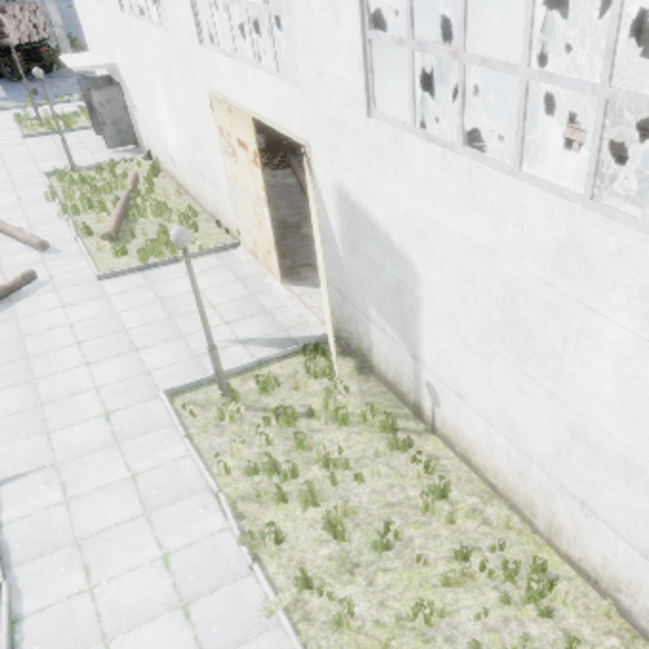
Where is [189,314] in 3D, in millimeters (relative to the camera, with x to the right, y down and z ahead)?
(-3026, -107, 15486)

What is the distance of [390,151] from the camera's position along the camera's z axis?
932cm

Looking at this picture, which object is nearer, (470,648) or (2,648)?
(470,648)

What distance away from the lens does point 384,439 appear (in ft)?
35.1

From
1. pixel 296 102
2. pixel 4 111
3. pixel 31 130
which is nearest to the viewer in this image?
pixel 296 102

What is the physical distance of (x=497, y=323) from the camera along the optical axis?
794 centimetres

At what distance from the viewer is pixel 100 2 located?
25.4 meters

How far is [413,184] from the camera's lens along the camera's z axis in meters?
8.98

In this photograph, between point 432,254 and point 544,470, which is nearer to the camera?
point 544,470

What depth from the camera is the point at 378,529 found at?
8.92 m

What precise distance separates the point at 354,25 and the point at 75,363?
29.1 ft

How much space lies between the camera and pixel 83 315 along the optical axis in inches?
625

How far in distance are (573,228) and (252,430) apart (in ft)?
23.3

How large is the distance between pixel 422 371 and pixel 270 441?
295cm

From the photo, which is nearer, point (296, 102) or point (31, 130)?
point (296, 102)

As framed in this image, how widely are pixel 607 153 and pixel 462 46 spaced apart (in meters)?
13.0

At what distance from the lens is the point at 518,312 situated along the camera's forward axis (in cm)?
746

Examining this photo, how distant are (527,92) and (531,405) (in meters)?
3.67

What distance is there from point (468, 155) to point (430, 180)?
902 millimetres

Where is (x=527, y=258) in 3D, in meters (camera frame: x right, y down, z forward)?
(2.39, -0.75, 7.03)

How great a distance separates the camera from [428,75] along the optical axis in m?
32.5

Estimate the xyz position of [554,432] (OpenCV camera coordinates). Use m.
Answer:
(2.96, 1.38, 7.38)

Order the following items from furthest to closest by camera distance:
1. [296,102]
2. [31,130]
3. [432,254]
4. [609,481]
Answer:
[31,130], [296,102], [432,254], [609,481]
